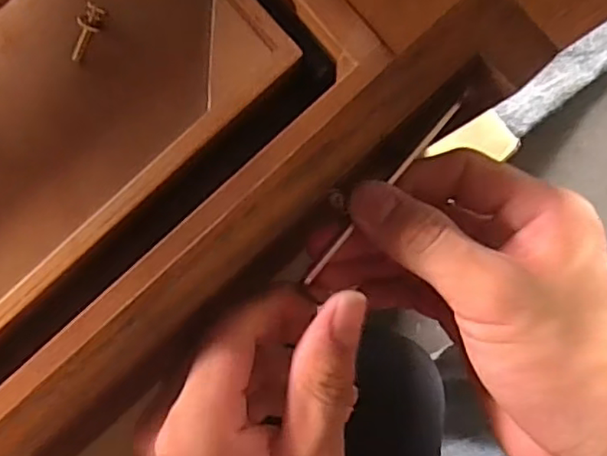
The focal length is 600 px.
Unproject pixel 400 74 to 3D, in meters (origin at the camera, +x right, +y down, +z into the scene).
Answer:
(0.034, -0.054, 0.226)

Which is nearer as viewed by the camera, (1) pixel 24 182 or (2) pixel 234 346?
(2) pixel 234 346

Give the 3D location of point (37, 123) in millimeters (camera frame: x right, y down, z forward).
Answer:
(-156, -60, 347)

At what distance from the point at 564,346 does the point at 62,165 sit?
0.281 meters

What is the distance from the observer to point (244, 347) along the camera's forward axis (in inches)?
8.86

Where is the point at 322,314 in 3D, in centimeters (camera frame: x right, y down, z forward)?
(0.6, 3.2, 22.1)

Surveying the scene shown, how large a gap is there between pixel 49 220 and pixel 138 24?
125mm

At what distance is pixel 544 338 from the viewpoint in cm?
21.4

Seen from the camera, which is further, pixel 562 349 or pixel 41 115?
pixel 41 115

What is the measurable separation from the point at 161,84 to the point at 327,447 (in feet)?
0.740

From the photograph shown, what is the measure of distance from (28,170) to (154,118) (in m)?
0.081

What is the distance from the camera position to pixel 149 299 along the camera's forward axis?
210 mm

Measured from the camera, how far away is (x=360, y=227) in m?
0.251

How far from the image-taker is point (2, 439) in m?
0.202

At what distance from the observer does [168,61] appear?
34.5cm

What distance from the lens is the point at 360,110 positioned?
0.740ft

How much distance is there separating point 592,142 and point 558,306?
63.3 centimetres

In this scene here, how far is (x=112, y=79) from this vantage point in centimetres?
34.9

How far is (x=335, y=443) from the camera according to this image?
0.731ft

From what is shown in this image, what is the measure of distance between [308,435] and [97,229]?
0.595 ft

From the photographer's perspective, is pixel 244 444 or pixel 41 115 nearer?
pixel 244 444
